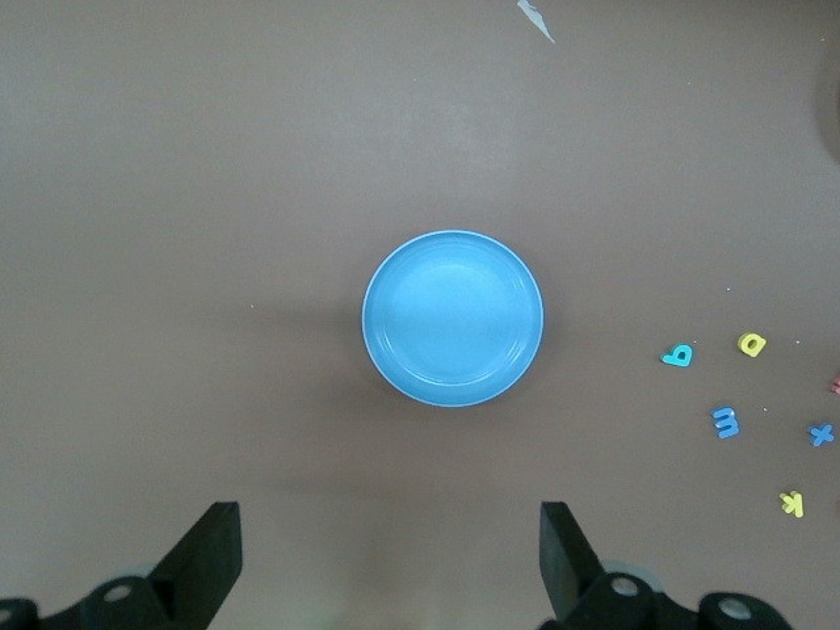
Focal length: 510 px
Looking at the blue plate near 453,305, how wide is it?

about 196 mm

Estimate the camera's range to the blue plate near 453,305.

about 566 mm

